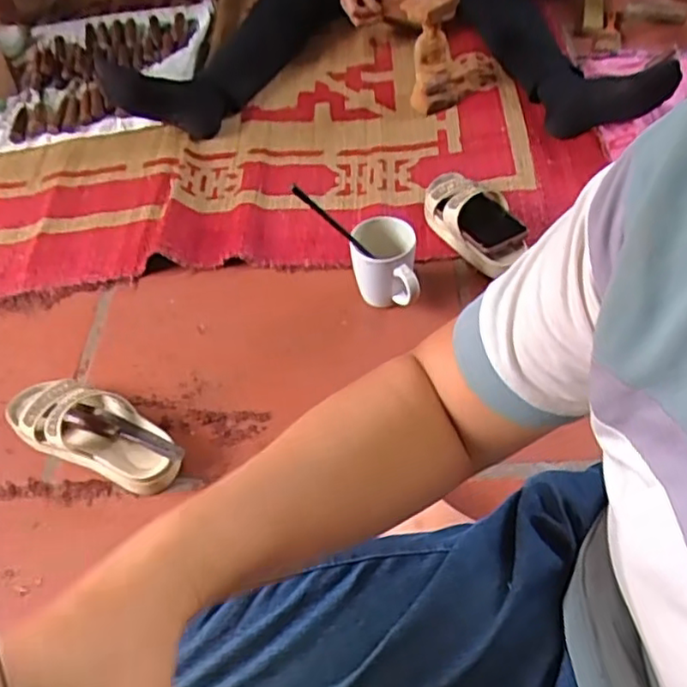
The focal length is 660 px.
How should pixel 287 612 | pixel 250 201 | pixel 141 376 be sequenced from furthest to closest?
pixel 250 201 → pixel 141 376 → pixel 287 612

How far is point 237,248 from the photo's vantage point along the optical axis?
3.242ft

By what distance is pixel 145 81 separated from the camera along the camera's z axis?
1164mm

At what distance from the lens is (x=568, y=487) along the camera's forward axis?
0.447 metres

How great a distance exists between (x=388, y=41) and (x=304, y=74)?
0.652ft

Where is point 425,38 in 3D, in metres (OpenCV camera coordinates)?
(0.142, -0.523, 1.120)

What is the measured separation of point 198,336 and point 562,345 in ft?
2.191

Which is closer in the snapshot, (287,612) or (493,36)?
(287,612)

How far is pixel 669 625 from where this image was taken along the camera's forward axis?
0.894 feet

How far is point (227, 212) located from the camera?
107.5cm

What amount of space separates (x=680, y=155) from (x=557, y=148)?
89.0 cm

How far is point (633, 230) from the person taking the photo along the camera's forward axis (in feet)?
0.829

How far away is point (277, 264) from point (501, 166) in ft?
1.316

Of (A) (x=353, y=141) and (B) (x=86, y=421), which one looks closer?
(B) (x=86, y=421)

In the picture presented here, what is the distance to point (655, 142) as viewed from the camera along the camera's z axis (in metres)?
0.255

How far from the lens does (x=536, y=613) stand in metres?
0.392

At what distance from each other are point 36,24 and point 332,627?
1.454 metres

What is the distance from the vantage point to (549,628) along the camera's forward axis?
391 millimetres

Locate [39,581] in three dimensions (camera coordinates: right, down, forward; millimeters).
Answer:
(-316, 247, 699)

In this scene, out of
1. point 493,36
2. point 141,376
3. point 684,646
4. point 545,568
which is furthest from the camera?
point 493,36

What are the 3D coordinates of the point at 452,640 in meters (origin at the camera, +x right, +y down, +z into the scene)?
(0.062, 0.169, 0.370)

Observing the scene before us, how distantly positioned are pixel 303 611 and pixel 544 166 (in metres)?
0.877
